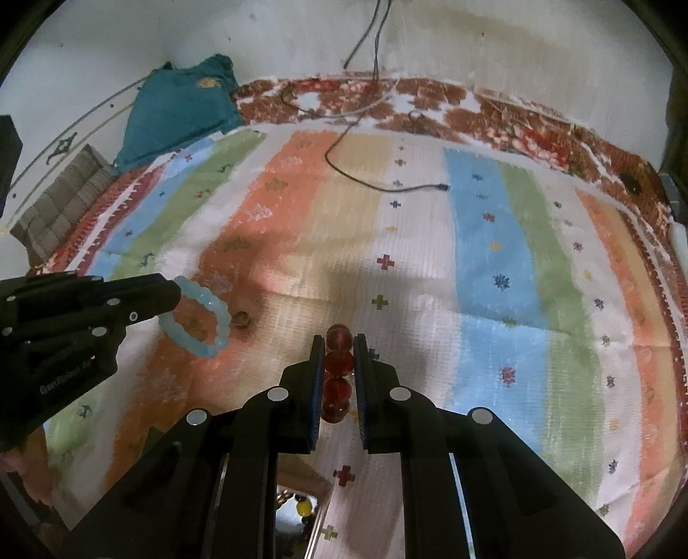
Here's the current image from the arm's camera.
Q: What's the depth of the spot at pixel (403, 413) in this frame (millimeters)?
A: 70 mm.
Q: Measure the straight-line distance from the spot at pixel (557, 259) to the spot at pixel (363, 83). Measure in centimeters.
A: 71.7 cm.
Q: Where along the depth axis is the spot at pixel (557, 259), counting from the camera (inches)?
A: 11.6 in.
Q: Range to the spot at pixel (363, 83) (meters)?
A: 0.643 m.
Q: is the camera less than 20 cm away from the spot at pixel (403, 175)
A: No.
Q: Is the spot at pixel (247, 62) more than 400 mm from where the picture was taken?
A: Yes.
